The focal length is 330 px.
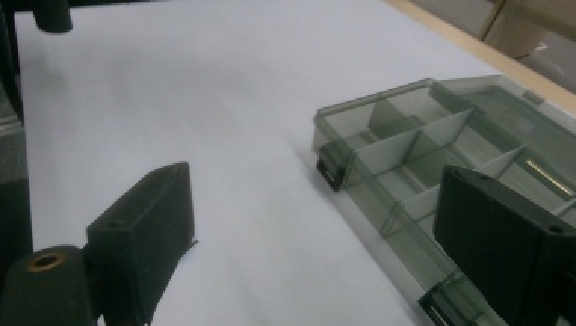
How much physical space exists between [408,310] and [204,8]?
1.440ft

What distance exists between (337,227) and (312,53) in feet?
0.80

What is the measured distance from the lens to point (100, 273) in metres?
0.06

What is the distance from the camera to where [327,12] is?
0.48 meters

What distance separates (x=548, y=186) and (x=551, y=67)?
2023 millimetres

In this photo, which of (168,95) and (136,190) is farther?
(168,95)

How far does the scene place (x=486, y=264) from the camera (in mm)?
77

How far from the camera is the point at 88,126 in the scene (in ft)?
0.91

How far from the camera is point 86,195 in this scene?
0.756 feet

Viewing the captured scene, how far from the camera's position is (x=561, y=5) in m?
1.30

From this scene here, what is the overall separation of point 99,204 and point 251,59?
22.9 centimetres

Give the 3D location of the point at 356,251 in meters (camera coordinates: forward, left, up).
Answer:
(0.224, -0.046, -0.060)

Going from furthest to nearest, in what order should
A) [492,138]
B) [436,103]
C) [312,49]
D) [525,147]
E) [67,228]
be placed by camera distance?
[312,49], [436,103], [492,138], [525,147], [67,228]

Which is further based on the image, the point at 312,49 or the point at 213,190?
the point at 312,49

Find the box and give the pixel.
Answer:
(433, 139)

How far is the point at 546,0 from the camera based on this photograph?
1336 mm

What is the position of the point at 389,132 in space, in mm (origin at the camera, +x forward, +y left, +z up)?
(285, -88, 27)

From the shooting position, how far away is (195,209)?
0.763ft
